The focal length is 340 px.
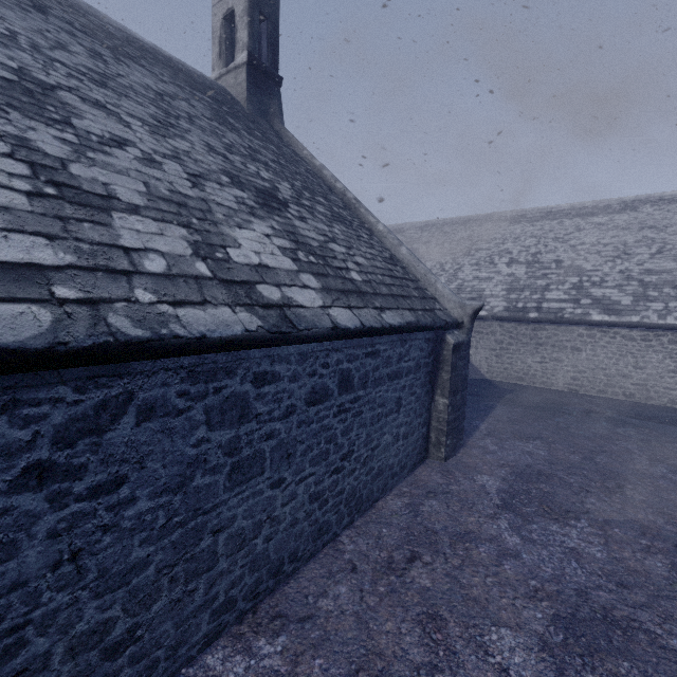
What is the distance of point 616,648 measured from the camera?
3215mm

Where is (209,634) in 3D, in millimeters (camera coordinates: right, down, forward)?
(-1172, 2695, 3086)

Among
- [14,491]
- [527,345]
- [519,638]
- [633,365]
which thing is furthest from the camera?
[527,345]

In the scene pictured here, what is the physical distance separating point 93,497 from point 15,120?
3.32m

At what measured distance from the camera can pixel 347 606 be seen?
3557 mm

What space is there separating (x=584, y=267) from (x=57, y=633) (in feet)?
61.7

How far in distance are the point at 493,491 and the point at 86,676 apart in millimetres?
5731

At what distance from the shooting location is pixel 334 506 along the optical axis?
4.50 metres

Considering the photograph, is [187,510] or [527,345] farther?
[527,345]

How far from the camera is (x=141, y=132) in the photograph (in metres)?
4.33

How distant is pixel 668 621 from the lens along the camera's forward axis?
353cm

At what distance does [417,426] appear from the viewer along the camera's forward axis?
6496mm

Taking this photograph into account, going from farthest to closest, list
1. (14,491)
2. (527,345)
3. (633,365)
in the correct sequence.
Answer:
(527,345), (633,365), (14,491)

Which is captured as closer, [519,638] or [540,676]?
[540,676]

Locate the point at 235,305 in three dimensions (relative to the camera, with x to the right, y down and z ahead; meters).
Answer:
(-0.93, -0.30, 3.06)

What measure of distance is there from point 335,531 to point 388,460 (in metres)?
1.50

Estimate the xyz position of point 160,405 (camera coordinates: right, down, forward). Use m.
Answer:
(-1.33, 0.50, 2.53)

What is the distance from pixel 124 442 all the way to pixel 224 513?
1228 millimetres

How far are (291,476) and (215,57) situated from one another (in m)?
12.1

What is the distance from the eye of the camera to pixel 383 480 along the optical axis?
5566 mm

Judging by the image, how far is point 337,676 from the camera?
2887 mm

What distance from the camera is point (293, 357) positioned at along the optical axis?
362 cm

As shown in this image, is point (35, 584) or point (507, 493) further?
point (507, 493)
